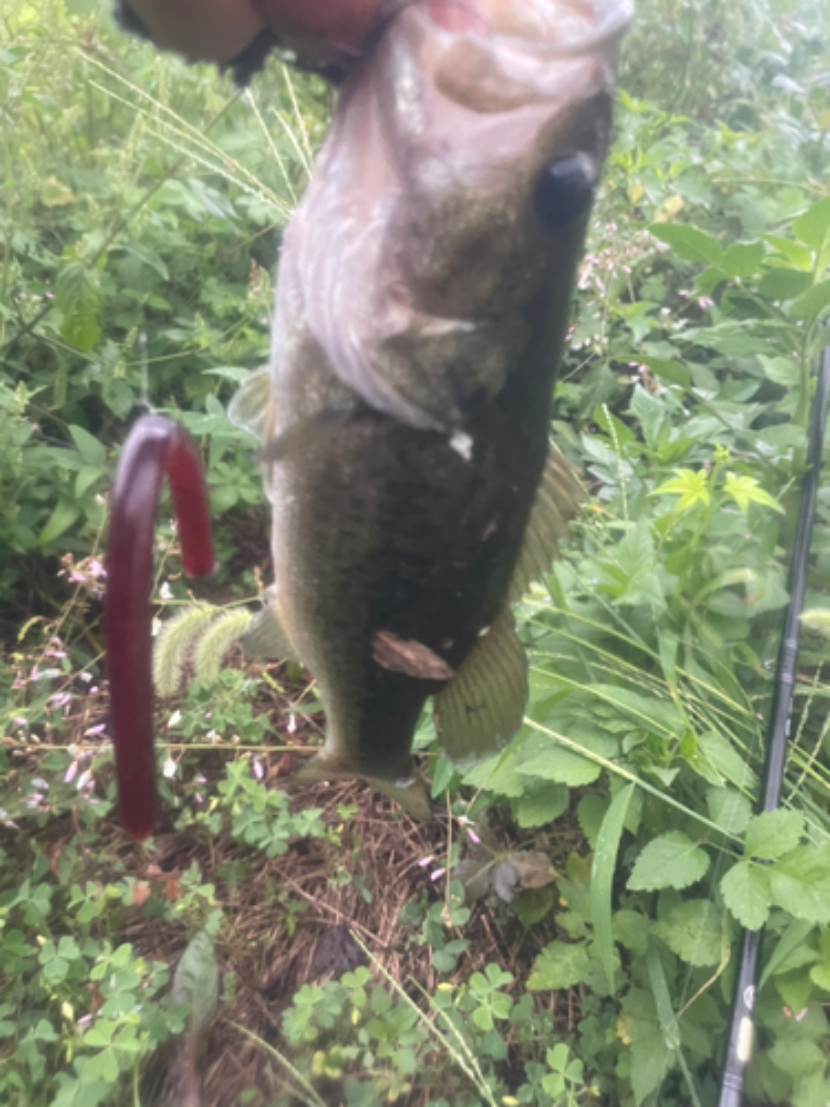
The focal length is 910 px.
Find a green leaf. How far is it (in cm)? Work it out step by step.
Position in the image: (607, 877)
Opposite edges: (611, 990), (623, 789)
Span in the image = sqrt((623 - 611)**2 + (990 - 789)**2) = 201 px
Physical span ~ 8.8 cm
Depth = focal length * physical span / span in the image = 910 * 8.8 / 201 = 39.8 cm
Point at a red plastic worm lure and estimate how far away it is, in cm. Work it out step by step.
Position in the image: (138, 587)
Opposite edges: (125, 826), (160, 419)
Span in the image = sqrt((160 - 125)**2 + (826 - 419)**2) = 409 px
Physical span ~ 8.3 cm
Depth = focal length * physical span / span in the image = 910 * 8.3 / 409 = 18.5 cm
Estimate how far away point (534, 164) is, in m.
0.213
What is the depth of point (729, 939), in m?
0.415
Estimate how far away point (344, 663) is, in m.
0.291
